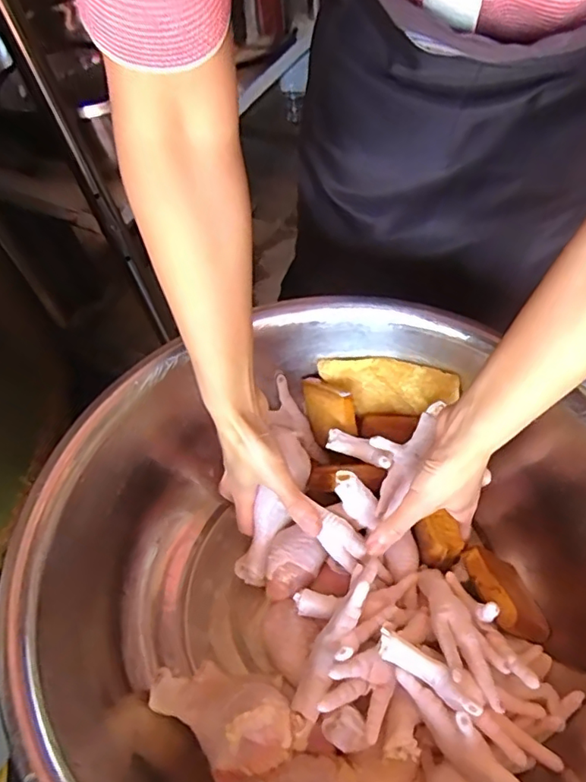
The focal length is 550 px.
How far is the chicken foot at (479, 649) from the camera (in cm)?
40.1
